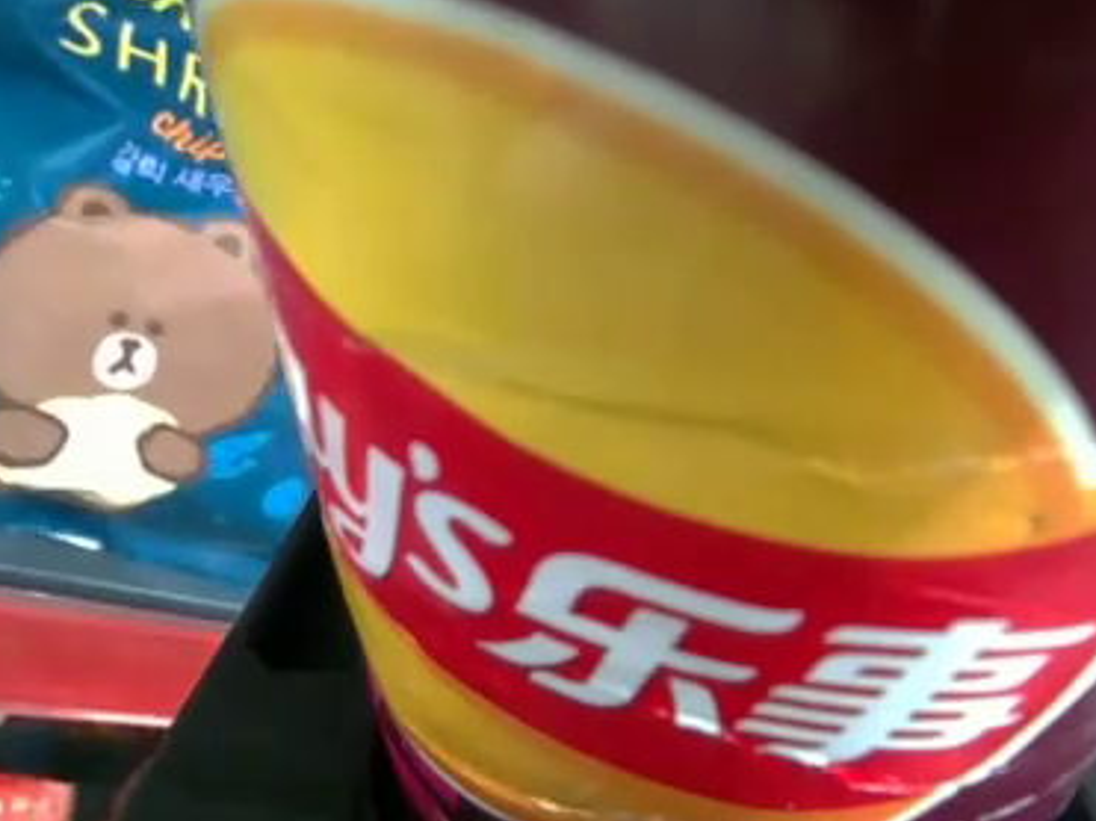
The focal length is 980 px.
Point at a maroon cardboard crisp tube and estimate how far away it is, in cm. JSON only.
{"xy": [893, 231], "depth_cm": 3.9}
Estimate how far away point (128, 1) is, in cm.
26.0
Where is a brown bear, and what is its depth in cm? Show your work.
Position in the image: (119, 317)
Endpoints: (83, 499), (149, 217)
Size in pixels = √((149 − 83)² + (499 − 217)²) = 290 px
Actual size ≈ 8.4 cm
Depth = focal length × actual size ÷ size in pixels = 980 × 8.4 ÷ 290 = 28.4 cm
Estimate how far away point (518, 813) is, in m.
0.069
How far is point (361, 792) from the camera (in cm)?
7.5
